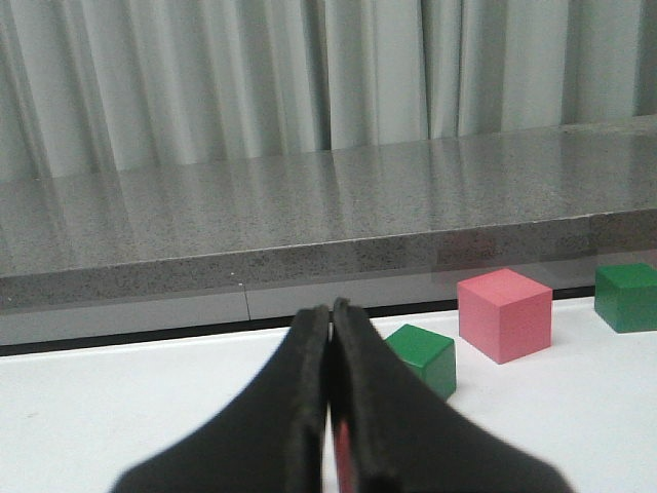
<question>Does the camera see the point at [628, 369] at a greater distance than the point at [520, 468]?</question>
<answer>Yep.</answer>
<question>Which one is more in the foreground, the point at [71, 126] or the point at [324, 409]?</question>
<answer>The point at [324, 409].</answer>
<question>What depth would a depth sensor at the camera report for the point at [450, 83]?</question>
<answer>112.0 cm.</answer>
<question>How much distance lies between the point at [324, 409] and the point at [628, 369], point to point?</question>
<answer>43.6 cm.</answer>
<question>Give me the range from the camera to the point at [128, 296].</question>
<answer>56.0 cm.</answer>
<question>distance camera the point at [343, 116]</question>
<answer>114.7 cm.</answer>
